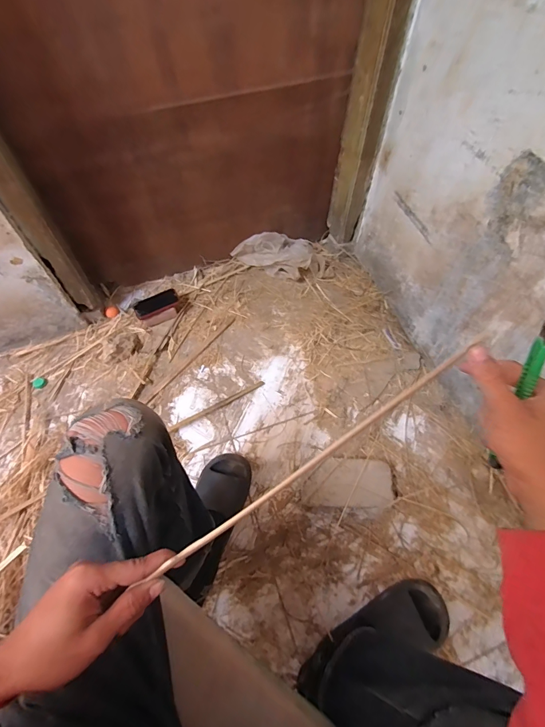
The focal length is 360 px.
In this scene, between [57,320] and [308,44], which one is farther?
[57,320]

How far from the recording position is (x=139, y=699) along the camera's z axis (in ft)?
1.307

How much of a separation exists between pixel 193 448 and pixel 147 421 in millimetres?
510

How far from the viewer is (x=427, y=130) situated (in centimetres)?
79.4

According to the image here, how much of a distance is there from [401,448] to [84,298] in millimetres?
955

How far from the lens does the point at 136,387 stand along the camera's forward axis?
3.286 feet

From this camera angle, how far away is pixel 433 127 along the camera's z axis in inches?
30.66

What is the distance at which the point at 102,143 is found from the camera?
810 millimetres

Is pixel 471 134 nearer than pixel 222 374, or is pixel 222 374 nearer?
pixel 471 134

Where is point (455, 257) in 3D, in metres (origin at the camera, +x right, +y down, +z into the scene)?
(0.419, -0.242, 0.825)

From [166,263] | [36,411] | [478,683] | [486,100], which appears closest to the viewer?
[478,683]

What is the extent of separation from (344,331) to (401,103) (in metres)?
0.573

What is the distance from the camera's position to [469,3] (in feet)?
2.048

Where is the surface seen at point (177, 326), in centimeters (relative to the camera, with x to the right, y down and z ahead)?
(-29.2, -11.5, 110.2)

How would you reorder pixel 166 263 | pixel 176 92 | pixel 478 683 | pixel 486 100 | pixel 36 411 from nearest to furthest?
pixel 478 683, pixel 486 100, pixel 176 92, pixel 36 411, pixel 166 263

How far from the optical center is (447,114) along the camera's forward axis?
0.730 metres

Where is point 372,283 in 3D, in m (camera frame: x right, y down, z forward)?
(0.330, -0.262, 1.183)

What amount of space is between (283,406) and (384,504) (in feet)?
1.136

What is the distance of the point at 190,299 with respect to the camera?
1152 millimetres

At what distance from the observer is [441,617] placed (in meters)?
0.671

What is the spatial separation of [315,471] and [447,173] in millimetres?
722

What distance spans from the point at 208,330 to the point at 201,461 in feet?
1.308

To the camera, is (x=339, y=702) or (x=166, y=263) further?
(x=166, y=263)
